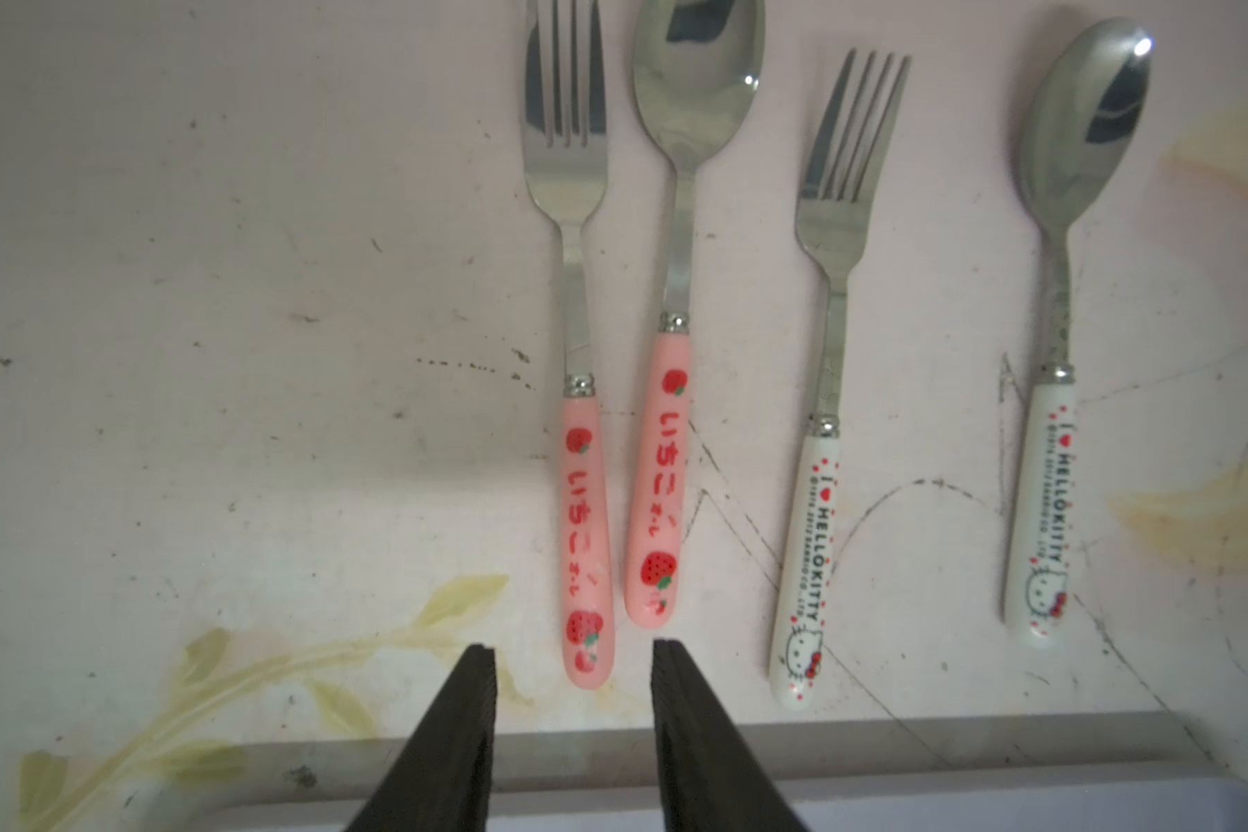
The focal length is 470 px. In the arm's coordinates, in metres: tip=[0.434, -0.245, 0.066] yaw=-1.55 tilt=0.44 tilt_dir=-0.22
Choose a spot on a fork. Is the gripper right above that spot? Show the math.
Fork: at (843, 168)
Where the gripper would land: (560, 586)
Error right in the picture ≈ 0.085 m
Error up in the picture ≈ 0.114 m
Picture right, in the arm's axes = (cos(yaw), sin(yaw)) = (cos(-1.55), sin(-1.55)) = (0.021, -1.000)
Picture up, in the arm's axes = (-sin(yaw), cos(yaw)) = (1.000, 0.021)
Move = error right × picture right + error up × picture up = 0.085 × (0.021, -1.000) + 0.114 × (1.000, 0.021) = (0.116, -0.083) m
Target = tip + move = (0.434, -0.245) + (0.116, -0.083) = (0.550, -0.328) m
Distance to move = √(0.116² + (-0.083)²) = 0.143 m
Lined up (within 0.02 m)? 0.143 ≥ 0.02, so no
